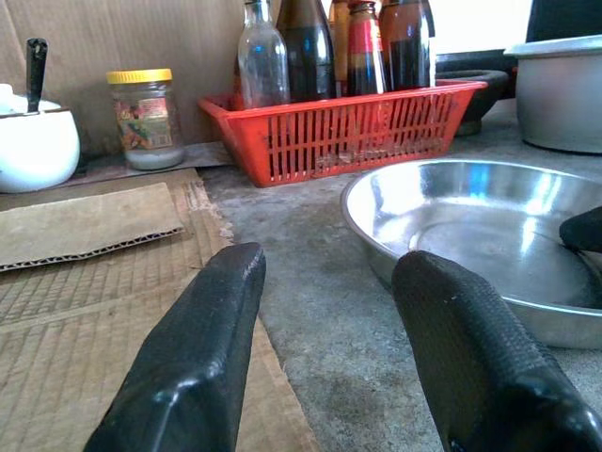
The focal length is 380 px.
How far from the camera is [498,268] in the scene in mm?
233

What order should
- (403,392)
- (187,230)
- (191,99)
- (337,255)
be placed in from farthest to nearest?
(191,99)
(187,230)
(337,255)
(403,392)

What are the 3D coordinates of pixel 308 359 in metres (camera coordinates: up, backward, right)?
(-0.061, -0.175, 0.001)

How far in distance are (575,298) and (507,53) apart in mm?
394

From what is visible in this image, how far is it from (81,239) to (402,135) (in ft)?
1.144

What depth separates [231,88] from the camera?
22.66 inches

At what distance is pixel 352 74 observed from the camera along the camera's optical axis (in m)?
0.443

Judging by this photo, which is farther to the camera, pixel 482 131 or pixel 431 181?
pixel 482 131

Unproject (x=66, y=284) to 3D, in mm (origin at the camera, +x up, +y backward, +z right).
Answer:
(-37, -238, -150)

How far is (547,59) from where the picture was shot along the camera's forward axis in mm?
433

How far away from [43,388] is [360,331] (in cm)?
14.2

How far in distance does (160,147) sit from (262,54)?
0.186 meters

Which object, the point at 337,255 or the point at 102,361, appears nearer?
the point at 102,361

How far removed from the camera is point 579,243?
0.227 m

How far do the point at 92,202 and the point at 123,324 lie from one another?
0.200 metres

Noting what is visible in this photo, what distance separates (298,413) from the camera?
0.462 feet

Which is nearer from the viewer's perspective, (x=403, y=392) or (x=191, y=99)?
(x=403, y=392)

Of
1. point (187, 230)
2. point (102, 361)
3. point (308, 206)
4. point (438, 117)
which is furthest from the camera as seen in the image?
point (438, 117)

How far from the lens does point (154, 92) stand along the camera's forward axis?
1.515ft

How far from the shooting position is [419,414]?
0.471 ft

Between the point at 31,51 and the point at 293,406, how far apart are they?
0.398 meters

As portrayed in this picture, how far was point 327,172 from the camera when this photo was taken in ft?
1.428

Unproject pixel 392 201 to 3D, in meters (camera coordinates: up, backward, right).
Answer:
(0.018, -0.285, 0.065)
